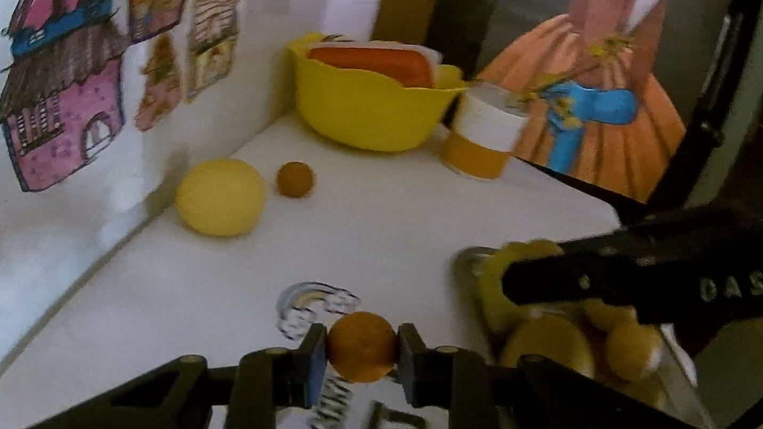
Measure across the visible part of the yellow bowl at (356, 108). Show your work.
Physical size: about 16.3 cm
Edge pixels: (296, 80), (442, 116)
Size in the image = sqrt((442 - 296)^2 + (116 - 80)^2) = 150 px
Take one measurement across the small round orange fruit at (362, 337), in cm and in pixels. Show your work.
Physical size: about 2.8 cm
Edge pixels: (362, 311), (362, 382)
Size in the image = 382 - 311 = 71 px
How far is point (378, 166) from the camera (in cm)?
42.3
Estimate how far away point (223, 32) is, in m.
0.266
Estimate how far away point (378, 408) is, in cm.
19.7
